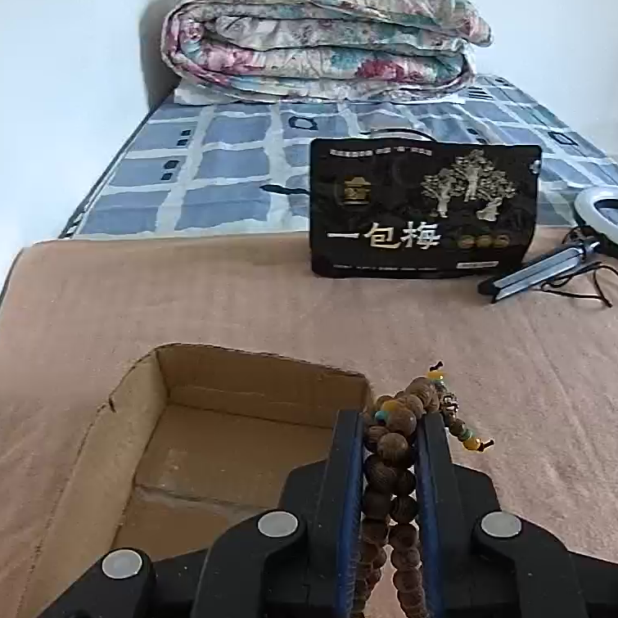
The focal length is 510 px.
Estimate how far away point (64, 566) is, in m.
0.22
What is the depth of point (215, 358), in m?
0.34
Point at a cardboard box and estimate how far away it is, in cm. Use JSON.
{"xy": [195, 441], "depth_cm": 34.4}
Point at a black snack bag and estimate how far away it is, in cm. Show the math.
Pixel: (394, 205)
Endpoints: (309, 206), (536, 208)
Span in pixels = sqrt((536 - 309)**2 + (208 - 206)**2) = 227 px
Actual span ~ 23.7 cm
Depth = focal length * actual span / span in pixels = 510 * 23.7 / 227 = 53.2 cm
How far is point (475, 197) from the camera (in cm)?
50.6
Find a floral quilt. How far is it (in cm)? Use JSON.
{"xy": [318, 28], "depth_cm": 99.3}
